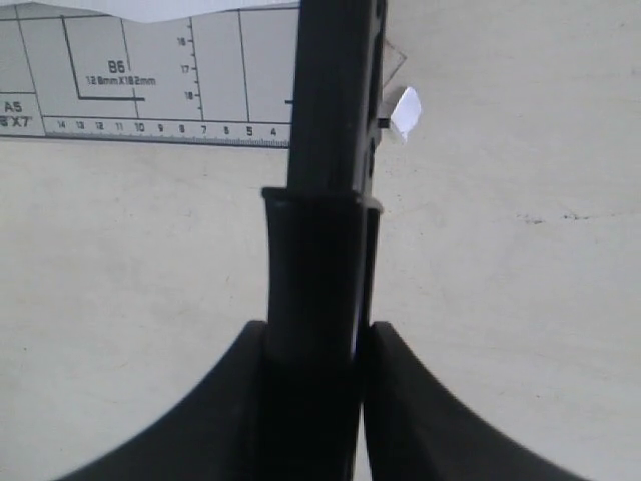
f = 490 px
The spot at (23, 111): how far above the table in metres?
It's 0.038 meters up.

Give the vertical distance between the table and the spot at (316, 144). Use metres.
Its height is 0.134 meters.

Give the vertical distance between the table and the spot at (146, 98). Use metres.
Its height is 0.038 meters.

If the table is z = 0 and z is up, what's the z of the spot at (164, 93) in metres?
Its height is 0.038 meters.

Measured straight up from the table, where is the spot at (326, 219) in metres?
Its height is 0.139 meters.

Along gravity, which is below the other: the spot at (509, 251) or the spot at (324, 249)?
It's the spot at (509, 251).

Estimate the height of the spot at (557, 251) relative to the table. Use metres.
Its height is 0.000 meters.

